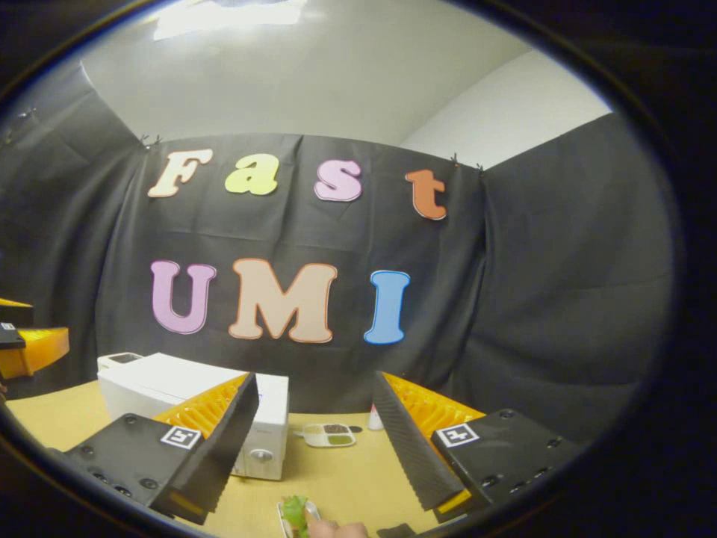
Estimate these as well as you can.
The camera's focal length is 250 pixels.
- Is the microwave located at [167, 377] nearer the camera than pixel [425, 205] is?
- Yes.
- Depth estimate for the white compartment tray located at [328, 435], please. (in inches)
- 23.5 in, roughly.
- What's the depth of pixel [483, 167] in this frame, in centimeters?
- Maybe 111.0 cm.
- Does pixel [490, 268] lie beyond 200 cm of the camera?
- No.
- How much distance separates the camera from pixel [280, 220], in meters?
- It's about 0.852 m away.
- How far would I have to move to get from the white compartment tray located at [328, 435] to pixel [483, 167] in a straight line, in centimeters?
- About 158.4 cm apart.
